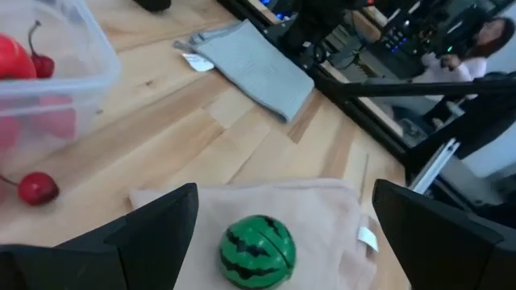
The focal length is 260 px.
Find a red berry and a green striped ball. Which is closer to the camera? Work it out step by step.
Red berry: at (38, 189), depth ≈ 16.8 cm
Green striped ball: at (256, 246), depth ≈ 18.9 cm
Compare the depths: 16.8 < 18.9
Answer: red berry
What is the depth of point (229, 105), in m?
0.361
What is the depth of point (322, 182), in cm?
35.2
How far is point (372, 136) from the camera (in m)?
0.576
